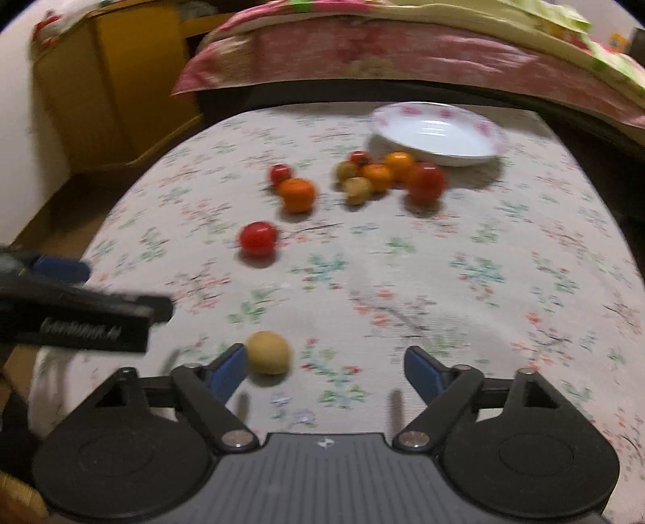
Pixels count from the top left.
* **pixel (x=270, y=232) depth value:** 23.4 cm
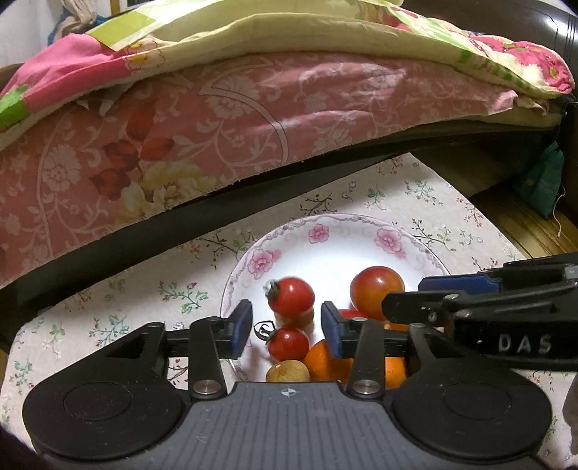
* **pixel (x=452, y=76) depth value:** 28.3 cm
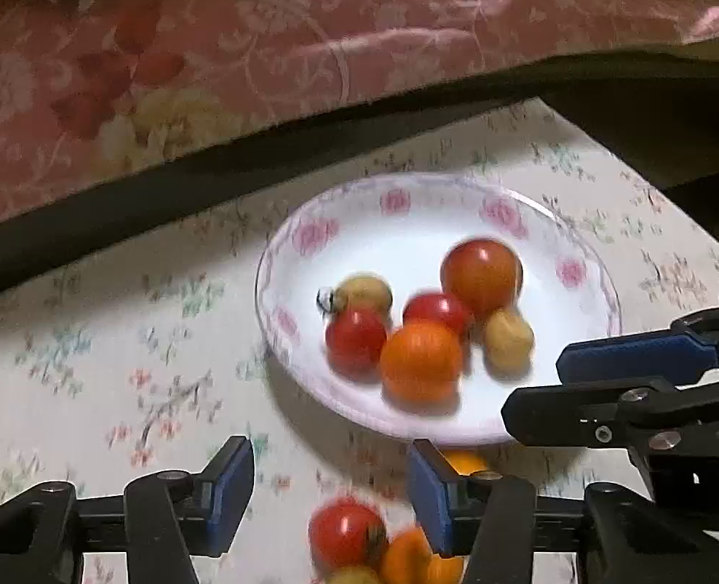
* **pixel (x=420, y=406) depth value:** 23.9 cm
